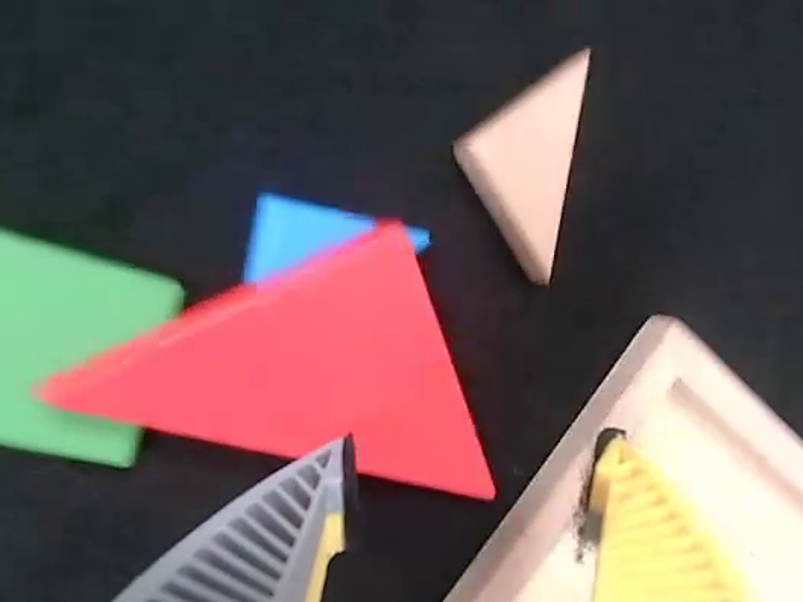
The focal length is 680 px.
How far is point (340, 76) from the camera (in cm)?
13.4
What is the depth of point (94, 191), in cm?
12.4
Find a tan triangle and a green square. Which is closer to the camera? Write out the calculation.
Tan triangle: at (532, 161), depth: about 14.3 cm
Green square: at (22, 343), depth: about 11.5 cm
Depths: 11.5 < 14.3
Closer to the camera: green square
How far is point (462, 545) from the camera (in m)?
0.155
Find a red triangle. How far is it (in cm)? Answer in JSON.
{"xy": [298, 366], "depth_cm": 12.7}
